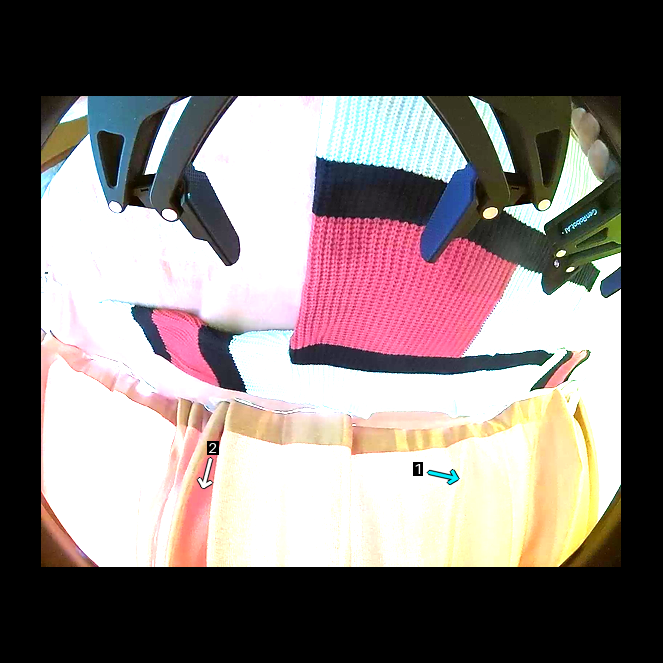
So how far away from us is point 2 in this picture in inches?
12.0
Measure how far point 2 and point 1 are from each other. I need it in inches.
20.3
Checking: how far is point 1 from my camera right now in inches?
13.0
